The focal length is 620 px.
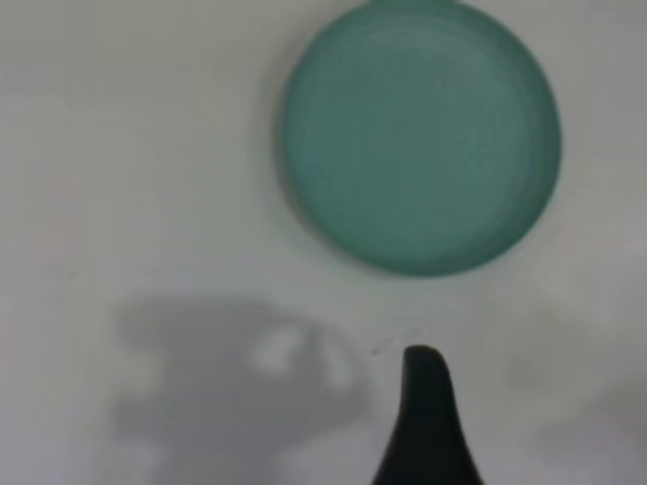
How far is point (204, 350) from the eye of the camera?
412 mm

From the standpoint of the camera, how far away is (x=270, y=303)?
422mm

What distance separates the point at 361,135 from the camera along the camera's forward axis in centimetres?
44.4

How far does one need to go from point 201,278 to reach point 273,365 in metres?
0.076

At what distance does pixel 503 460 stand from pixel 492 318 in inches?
3.82

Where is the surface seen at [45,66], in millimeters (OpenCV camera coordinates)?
(-192, -124, 422)

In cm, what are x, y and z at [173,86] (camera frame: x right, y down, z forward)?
(-10.9, -11.4, 43.2)

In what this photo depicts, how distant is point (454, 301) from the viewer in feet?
1.442

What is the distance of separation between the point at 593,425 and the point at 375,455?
158 millimetres

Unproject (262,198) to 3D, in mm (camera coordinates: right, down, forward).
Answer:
(-47, -36, 430)

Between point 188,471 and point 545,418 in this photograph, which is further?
point 545,418

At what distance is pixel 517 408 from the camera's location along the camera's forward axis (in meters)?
0.436

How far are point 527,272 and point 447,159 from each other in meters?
0.100

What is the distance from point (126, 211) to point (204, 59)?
0.121 m

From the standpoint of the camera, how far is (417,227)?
0.441m

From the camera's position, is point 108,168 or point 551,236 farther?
point 551,236

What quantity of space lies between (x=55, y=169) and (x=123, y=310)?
0.343 feet

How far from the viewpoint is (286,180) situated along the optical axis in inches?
17.06

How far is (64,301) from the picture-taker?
0.403m

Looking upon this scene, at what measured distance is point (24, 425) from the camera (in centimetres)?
39.1
